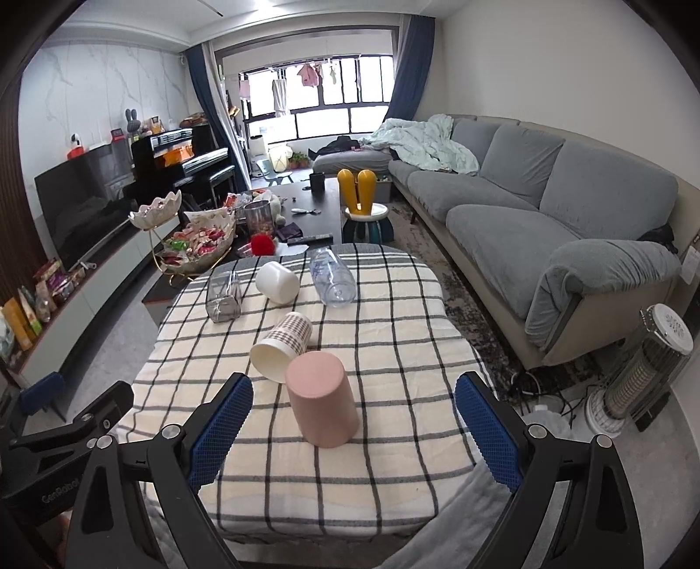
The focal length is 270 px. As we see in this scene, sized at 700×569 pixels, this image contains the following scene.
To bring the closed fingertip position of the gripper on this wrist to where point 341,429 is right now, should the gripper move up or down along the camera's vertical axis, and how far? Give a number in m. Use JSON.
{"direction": "down", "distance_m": 0.103}

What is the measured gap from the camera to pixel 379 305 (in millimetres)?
487

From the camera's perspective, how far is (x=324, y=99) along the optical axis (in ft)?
12.04

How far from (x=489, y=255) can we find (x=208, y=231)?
0.99m

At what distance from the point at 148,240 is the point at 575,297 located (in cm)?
247.7

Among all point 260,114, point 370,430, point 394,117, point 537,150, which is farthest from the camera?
point 260,114

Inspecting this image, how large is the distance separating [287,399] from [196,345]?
219 millimetres

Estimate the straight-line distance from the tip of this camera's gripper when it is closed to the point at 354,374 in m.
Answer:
0.25

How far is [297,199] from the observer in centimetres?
135.5

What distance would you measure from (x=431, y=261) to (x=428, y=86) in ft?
8.91

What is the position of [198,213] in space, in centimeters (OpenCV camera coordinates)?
(-57.8, -32.6, 84.4)

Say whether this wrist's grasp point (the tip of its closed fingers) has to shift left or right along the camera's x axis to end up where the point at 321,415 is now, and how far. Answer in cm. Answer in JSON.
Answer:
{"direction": "left", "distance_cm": 3.3}

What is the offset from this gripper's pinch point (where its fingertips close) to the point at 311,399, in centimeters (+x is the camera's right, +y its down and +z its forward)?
(-3.9, 5.2, 10.2)

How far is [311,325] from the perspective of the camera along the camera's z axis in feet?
1.37

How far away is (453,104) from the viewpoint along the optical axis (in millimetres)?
2428

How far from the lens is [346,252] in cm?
64.4

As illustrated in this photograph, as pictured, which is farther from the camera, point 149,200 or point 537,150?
point 149,200

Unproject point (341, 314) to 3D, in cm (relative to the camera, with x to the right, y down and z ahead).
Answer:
(-2.3, 2.4, 47.6)

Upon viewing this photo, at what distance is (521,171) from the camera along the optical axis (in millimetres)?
1291

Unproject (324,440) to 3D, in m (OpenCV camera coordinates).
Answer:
(-0.034, 0.157, 0.276)

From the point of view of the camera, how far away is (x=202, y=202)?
2511 millimetres

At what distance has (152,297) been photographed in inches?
28.60

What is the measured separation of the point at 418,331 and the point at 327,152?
2.77 m

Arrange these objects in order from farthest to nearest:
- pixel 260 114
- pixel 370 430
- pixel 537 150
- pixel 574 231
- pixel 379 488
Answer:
1. pixel 260 114
2. pixel 537 150
3. pixel 574 231
4. pixel 370 430
5. pixel 379 488

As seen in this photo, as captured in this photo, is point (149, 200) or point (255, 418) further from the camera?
point (149, 200)

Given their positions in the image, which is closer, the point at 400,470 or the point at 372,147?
the point at 400,470

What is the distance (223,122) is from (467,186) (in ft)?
10.02
